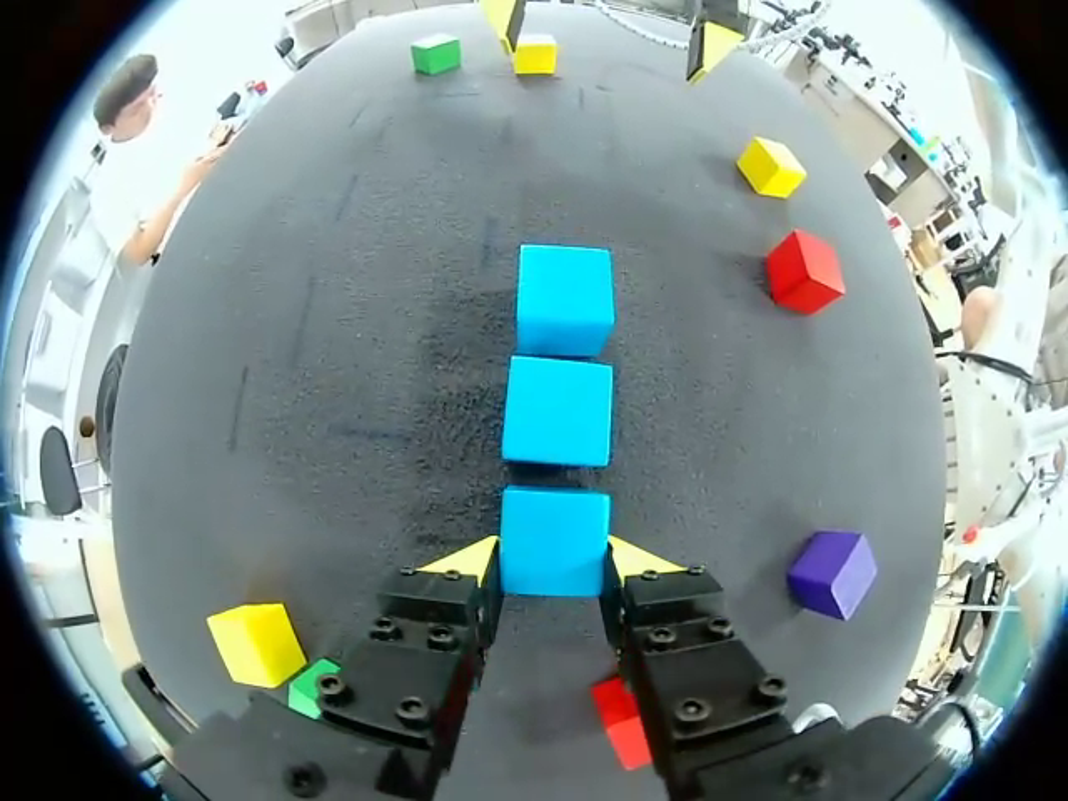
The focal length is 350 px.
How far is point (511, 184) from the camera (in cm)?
14.9
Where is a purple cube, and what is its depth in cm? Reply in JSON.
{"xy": [831, 576], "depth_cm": 9.7}
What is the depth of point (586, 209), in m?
0.149
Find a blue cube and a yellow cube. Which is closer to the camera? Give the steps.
Blue cube: pixel (564, 309), depth ≈ 10.5 cm
Yellow cube: pixel (773, 171), depth ≈ 14.5 cm
Depths: 10.5 < 14.5
Answer: blue cube
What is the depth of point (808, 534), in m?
0.127
